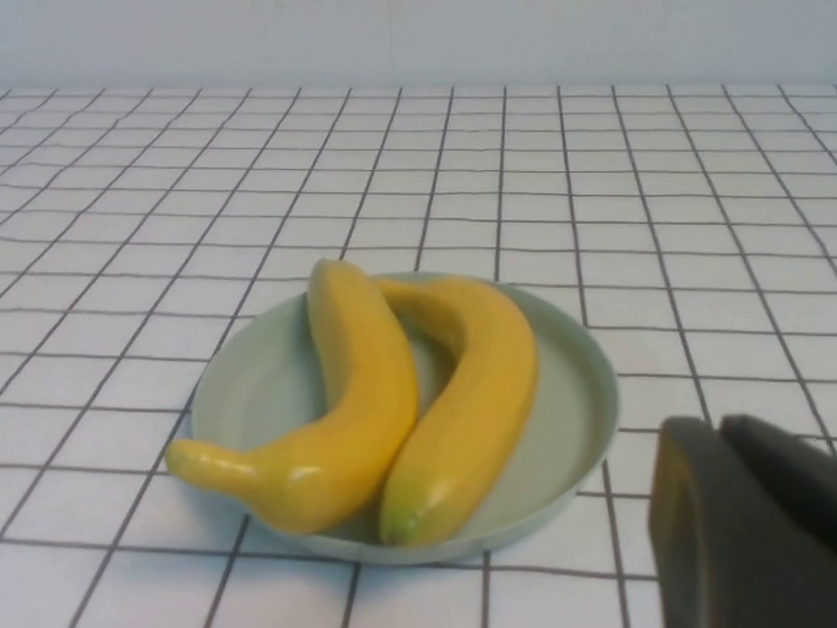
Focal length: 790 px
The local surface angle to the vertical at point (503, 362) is 78°.
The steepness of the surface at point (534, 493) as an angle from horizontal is 3°.
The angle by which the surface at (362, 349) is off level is 9°.
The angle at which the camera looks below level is 33°.
